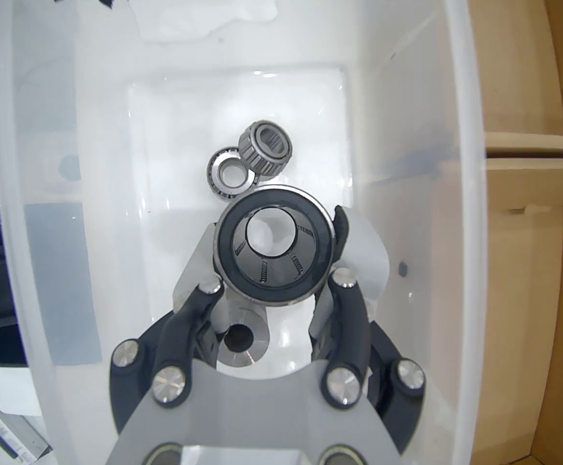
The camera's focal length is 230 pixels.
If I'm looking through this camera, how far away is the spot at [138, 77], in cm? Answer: 16.0 centimetres
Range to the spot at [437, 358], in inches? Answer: 4.8 inches
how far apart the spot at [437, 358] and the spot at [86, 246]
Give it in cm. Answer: 23.7 centimetres
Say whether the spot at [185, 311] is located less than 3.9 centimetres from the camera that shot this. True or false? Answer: false
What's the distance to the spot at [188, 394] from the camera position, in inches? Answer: 2.2 inches
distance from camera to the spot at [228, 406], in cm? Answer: 5.5 centimetres
